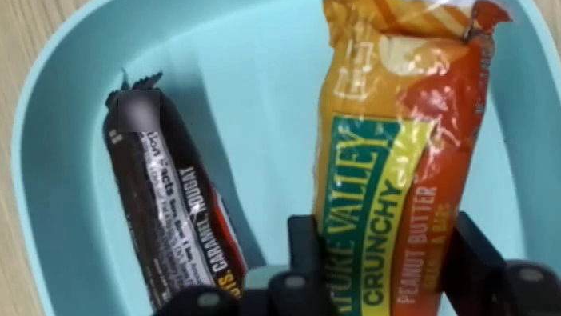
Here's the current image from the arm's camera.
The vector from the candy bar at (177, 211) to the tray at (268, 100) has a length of 55 millimeters.
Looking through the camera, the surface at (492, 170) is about 208 millimeters away.
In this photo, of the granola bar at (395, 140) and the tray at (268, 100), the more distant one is the tray.
